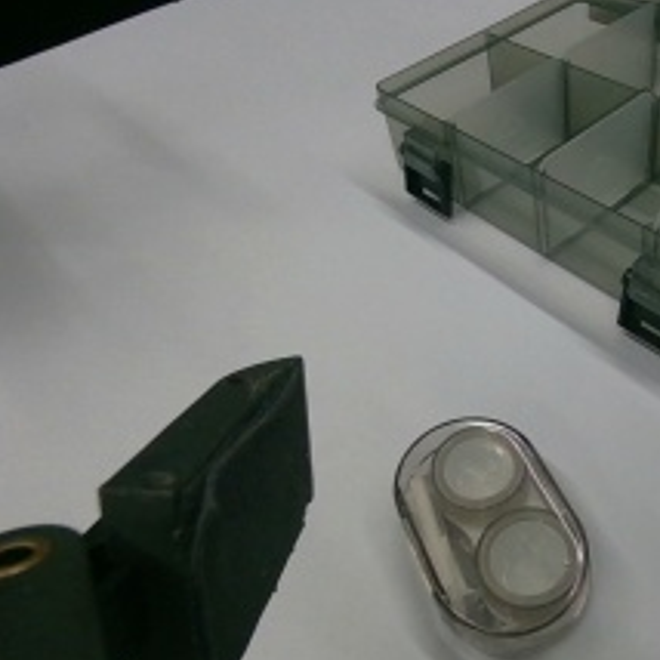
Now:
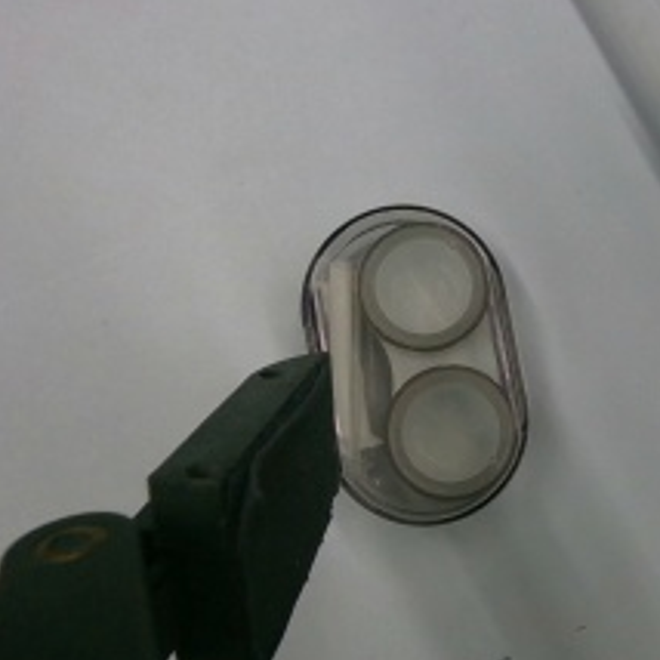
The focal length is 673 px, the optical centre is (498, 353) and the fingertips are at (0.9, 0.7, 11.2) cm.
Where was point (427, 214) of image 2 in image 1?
[465, 422]
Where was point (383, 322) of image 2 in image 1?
[456, 498]
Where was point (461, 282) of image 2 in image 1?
[503, 458]
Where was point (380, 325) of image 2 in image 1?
[455, 500]
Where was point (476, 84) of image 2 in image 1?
[478, 356]
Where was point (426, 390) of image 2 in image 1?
[498, 534]
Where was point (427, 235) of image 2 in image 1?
[470, 437]
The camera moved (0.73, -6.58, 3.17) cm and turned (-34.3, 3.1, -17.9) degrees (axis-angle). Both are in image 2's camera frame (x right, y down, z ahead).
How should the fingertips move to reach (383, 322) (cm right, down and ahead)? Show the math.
Same point in image 1: (456, 498)
Lens distortion: small
Corrected for the turn = (456, 498) rotated by (34.3, -3.1, 17.9) degrees = (437, 57)
Parallax in y = 57 − 322 = -265 px
Pixels from centre = 57 − 353 = -296 px
Depth = (focal length × move down − pixels from centre × move ahead) / parallax = (673 × (-6.58) − (-296) × 3.17) / (-265) = (-4428.34 − (-938.32)) / (-265) = -3490.02 / (-265) = 13.2 cm
Right of the camera = (x − centre x) × depth / focal length = (383 − 498) × 13.2 / 673 = -2.3 cm
Down from the camera = (y − centre y) × depth / focal length = (322 − 353) × 13.2 / 673 = -0.6 cm
Offset = (right, down, depth) − fingertips = (-2.3, -0.6, 13.2) − (0.9, 0.7, 11.2) = (-3.2, -1.3, 2.0) cm
If I closed now, would that point be between the fingertips? no
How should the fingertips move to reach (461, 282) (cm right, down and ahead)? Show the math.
Same point in image 1: (503, 458)
Lens distortion: small
Corrected for the turn = (503, 458) rotated by (34.3, -3.1, 17.9) degrees = (498, 30)
Parallax in y = 30 − 282 = -252 px
Pixels from centre = 30 − 353 = -323 px
Depth = (focal length × move down − pixels from centre × move ahead) / parallax = (673 × (-6.58) − (-323) × 3.17) / (-252) = (-4428.34 − (-1023.91)) / (-252) = -3404.43 / (-252) = 13.5 cm
Right of the camera = (x − centre x) × depth / focal length = (461 − 498) × 13.5 / 673 = -0.7 cm
Down from the camera = (y − centre y) × depth / focal length = (282 − 353) × 13.5 / 673 = -1.4 cm
Offset = (right, down, depth) − fingertips = (-0.7, -1.4, 13.5) − (0.9, 0.7, 11.2) = (-1.6, -2.1, 2.3) cm
If I closed now, would that point be between the fingertips? no
